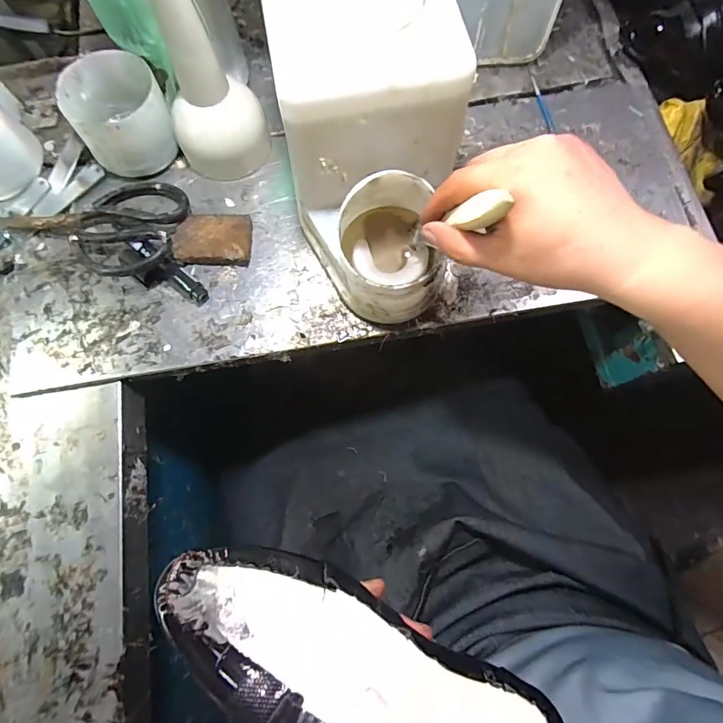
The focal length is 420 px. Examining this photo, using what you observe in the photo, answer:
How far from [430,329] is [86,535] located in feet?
1.126

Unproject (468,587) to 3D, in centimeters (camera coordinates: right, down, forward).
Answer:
(11.2, 23.8, 43.8)

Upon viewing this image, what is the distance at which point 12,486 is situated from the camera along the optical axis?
0.360 metres

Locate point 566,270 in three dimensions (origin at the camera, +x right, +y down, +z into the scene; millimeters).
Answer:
(117, -52, 239)

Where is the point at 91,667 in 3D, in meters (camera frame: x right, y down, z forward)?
(-0.207, 0.234, 0.319)

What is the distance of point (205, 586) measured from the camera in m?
0.235

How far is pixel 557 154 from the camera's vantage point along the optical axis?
9.09 inches

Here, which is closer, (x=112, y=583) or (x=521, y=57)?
(x=112, y=583)

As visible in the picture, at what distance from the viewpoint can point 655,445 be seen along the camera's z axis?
1036 mm

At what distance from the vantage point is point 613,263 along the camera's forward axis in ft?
0.748

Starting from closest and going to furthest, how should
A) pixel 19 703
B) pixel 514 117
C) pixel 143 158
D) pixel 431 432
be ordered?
pixel 19 703
pixel 143 158
pixel 514 117
pixel 431 432

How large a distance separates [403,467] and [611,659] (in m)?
0.280

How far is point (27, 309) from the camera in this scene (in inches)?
15.51

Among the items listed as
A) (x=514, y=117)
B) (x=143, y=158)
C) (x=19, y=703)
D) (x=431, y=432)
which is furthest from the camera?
(x=431, y=432)

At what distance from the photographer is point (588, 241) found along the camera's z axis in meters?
0.227

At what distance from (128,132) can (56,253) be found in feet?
0.454

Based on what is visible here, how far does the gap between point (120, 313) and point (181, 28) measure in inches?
9.38

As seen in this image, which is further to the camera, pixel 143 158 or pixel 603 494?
pixel 603 494

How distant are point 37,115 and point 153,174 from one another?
0.537 feet

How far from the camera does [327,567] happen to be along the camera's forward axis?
0.842 ft

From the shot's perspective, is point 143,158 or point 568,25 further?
point 568,25

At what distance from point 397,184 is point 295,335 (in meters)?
0.156

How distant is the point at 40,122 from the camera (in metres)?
0.450
